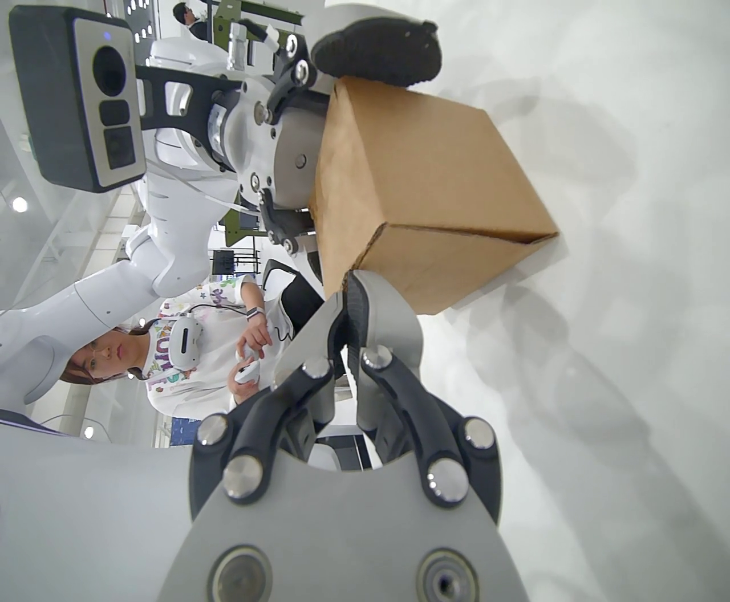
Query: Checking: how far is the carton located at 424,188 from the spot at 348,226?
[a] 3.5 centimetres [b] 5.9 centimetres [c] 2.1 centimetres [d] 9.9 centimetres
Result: [a]
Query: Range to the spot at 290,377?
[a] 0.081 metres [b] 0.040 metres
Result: [a]
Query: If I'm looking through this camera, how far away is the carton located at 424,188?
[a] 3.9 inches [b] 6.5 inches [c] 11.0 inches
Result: [a]
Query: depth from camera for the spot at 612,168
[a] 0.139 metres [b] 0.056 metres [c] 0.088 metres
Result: [c]
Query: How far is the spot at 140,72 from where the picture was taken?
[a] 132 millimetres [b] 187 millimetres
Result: [a]
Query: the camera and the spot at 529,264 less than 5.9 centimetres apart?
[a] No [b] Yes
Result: [a]
